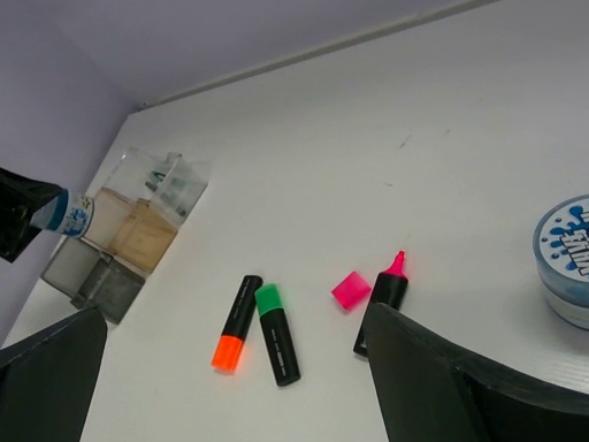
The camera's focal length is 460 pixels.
Operator: How far forward is the pink-ended marker at pixel (x=389, y=286), measured from the fingertips along where the gripper points? Round it. Spell it out.
Robot: fifteen centimetres
Operator: In a straight line, how far is the orange-ended marker at pixel (x=237, y=322) from the fingertips? Round it. Spell it out.
Robot: thirty-two centimetres
Operator: The green-ended marker at pixel (x=276, y=334): left or right of the hand?
Robot: right
Operator: Would lining up on the pink-ended marker at pixel (x=389, y=286) mean heading right? Write 1 for yes and 0 for no.
Robot: 1
